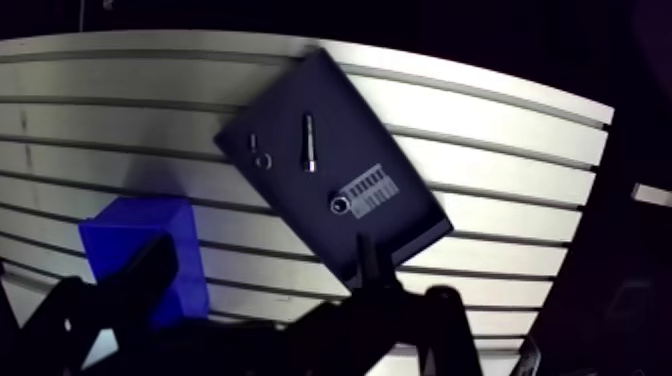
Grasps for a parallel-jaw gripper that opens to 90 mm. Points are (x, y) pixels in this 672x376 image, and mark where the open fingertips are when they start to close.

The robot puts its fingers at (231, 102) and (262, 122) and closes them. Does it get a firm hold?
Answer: Yes

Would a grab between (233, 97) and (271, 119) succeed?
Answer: Yes

